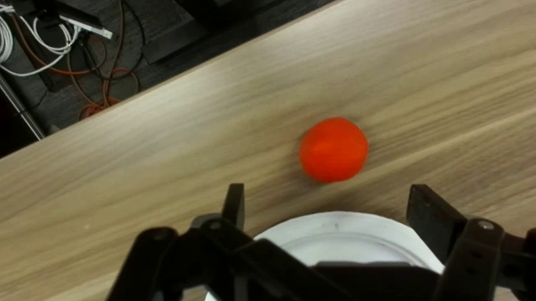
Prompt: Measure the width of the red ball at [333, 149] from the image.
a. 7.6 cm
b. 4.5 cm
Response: b.

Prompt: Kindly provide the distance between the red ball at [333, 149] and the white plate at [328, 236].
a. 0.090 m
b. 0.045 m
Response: a.

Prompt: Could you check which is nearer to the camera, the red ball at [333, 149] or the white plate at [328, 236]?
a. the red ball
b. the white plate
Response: a.

